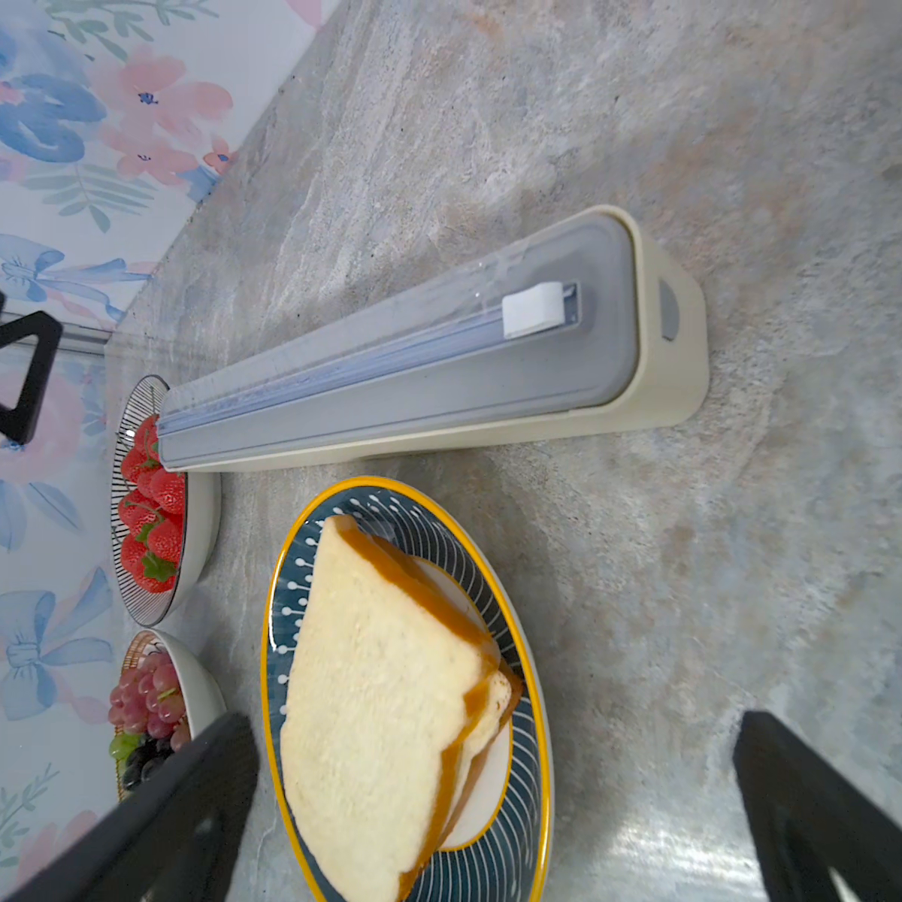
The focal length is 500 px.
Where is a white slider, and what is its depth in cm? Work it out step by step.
Position in the image: (535, 310)
Edge pixels: (502, 317), (565, 300)
Span in the image = √((565 − 502)² + (317 − 300)²) = 65 px
True span ≈ 2.0 cm
Distance from the camera = focal length × true span ÷ span in the image = 500 × 2.0 ÷ 65 = 15.4 cm
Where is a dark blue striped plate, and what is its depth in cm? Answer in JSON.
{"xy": [523, 812], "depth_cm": 19.2}
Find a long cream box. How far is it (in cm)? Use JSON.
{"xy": [409, 375], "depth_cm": 19.1}
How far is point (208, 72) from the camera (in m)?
0.402
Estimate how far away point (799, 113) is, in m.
0.164
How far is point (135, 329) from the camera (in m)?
0.597
